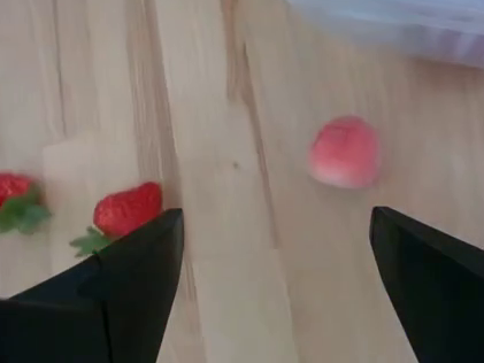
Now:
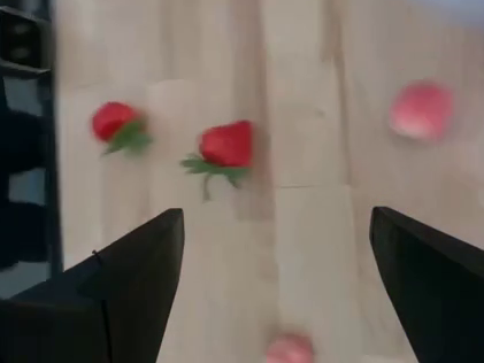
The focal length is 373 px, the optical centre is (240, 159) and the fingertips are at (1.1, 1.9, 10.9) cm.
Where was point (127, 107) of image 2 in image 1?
[17, 177]
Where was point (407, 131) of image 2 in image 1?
[334, 178]
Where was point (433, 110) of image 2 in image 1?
[360, 150]
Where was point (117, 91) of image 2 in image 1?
[11, 156]
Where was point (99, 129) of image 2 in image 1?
out of view
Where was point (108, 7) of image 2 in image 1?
out of view
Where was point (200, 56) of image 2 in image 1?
[98, 111]
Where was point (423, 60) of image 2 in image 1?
[341, 92]
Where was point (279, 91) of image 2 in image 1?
[187, 143]
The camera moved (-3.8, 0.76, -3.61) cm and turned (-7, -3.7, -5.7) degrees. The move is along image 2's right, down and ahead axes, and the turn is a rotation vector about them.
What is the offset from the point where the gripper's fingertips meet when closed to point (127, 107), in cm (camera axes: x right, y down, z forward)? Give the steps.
Match in image 1: (17, 177)
Lens distortion: small
Corrected for the turn = (17, 177) rotated by (7, 3.7, 5.7) degrees = (49, 111)
Parallax in x = 49 - 127 = -78 px
Pixels from centre = 49 - 240 = -191 px
Depth = (focal length × move right - pixels from centre × move ahead) / parallax = (373 × (-3.8) - (-191) × (-3.61)) / (-78) = (-1417.4 - 689.51) / (-78) = -2106.91 / (-78) = 27.0 cm
Right of the camera = (x - centre x) × depth / focal length = (127 - 240) × 27.0 / 373 = -8.2 cm
Down from the camera = (y - centre y) × depth / focal length = (107 - 159) × 27.0 / 373 = -3.8 cm
From the fingertips = (right, down, depth) - fingertips = (-8.2, -3.8, 27.0) - (1.1, 1.9, 10.9) = (-9.3, -5.7, 16.1) cm
Between the fingers? no
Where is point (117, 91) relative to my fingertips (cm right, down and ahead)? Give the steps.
Match in image 1: (11, 156)
Lens distortion: small
Corrected for the turn = (11, 156) rotated by (7, 3.7, 5.7) degrees = (44, 90)
Parallax in x = 44 - 117 = -73 px
Pixels from centre = 44 - 240 = -196 px
Depth = (focal length × move right - pixels from centre × move ahead) / parallax = (373 × (-3.8) - (-196) × (-3.61)) / (-73) = (-1417.4 - 707.56) / (-73) = -2124.96 / (-73) = 29.1 cm
Right of the camera = (x - centre x) × depth / focal length = (117 - 240) × 29.1 / 373 = -9.6 cm
Down from the camera = (y - centre y) × depth / focal length = (91 - 159) × 29.1 / 373 = -5.3 cm
From the fingertips = (right, down, depth) - fingertips = (-9.6, -5.3, 29.1) - (1.1, 1.9, 10.9) = (-10.7, -7.2, 18.2) cm
Between the fingers? no
